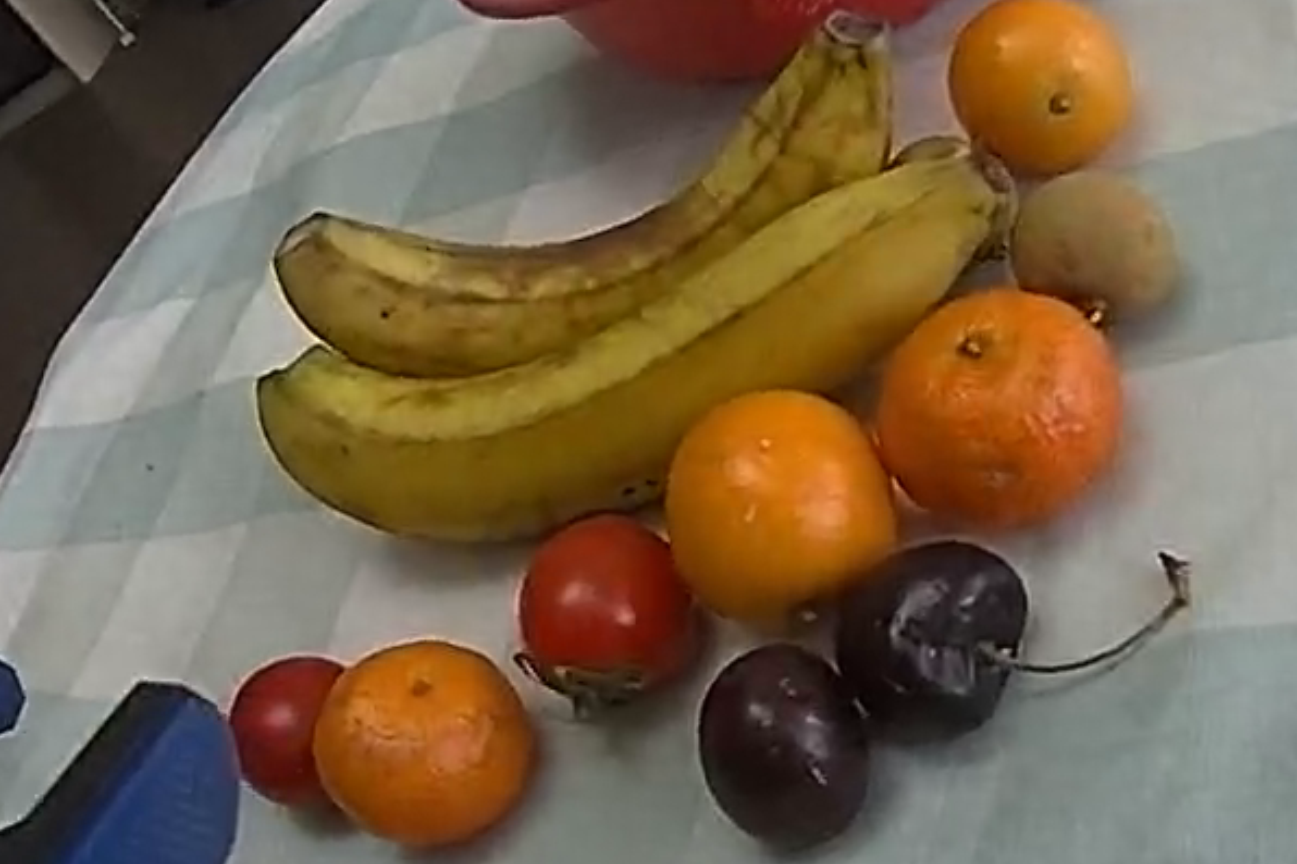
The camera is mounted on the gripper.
Q1. If the robot picked up the tomato at column 612, row 623, would it need to carry it left or right to reach the orange at column 997, row 416?
A1. right

Q2. Assuming the orange at column 997, row 416 stays put, should the tomato at column 612, row 623 be carried down or up in the picture to reach it?
A2. up

Q3. Is the orange at column 997, row 416 narrow enough to fit in the gripper, which opens to 2 inches? Reply YES or NO.
A3. YES

Q4. Does the tomato at column 612, row 623 have a width larger than 2.6 inches? Reply YES or NO.
A4. NO

